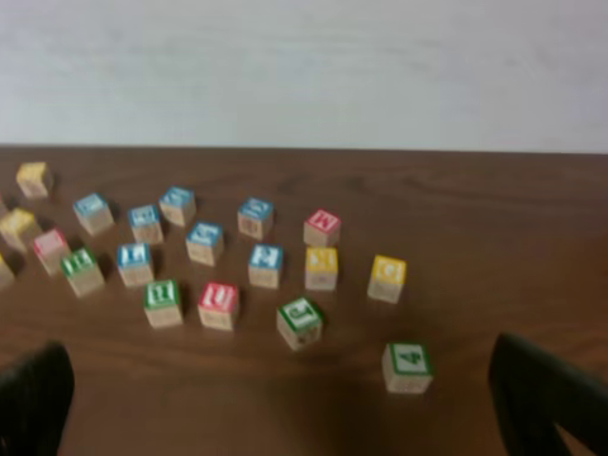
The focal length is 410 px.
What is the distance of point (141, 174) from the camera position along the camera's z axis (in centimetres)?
54.8

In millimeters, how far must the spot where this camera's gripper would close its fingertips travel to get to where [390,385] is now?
283

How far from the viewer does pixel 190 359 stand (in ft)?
1.189

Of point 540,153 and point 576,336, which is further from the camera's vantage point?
point 540,153

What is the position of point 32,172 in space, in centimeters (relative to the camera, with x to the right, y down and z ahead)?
(-34.2, -6.9, 49.0)

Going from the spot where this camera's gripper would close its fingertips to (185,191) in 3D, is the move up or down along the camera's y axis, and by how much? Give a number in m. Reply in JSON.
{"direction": "up", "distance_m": 0.077}

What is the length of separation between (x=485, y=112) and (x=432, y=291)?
0.291 metres

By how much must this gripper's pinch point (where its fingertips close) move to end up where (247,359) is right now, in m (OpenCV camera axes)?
(-0.044, 0.083, 0.272)

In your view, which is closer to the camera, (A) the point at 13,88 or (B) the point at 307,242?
(B) the point at 307,242

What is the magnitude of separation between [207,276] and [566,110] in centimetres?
52.6

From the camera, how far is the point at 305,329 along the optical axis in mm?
360

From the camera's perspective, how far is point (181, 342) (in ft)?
1.224

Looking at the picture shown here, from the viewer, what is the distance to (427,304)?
0.421m

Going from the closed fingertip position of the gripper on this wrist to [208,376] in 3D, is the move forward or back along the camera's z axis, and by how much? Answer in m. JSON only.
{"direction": "forward", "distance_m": 0.258}

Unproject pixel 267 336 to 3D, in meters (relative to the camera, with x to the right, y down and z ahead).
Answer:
(-0.034, 0.101, 0.384)

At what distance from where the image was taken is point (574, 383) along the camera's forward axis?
2.84 inches

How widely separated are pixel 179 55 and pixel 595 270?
542 mm

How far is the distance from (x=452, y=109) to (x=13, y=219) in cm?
56.3

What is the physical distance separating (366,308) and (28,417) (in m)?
0.361

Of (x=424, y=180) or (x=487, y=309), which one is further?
(x=424, y=180)

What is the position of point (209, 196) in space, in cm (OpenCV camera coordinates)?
(-12.2, -4.0, 52.0)

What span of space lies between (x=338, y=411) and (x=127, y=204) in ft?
1.144

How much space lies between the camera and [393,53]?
20.32 inches

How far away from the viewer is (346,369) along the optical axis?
1.200ft

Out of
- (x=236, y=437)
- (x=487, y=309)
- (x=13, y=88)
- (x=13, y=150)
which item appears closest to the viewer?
(x=236, y=437)

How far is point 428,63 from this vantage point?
527 mm

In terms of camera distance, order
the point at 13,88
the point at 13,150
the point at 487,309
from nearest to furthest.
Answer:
the point at 487,309, the point at 13,88, the point at 13,150
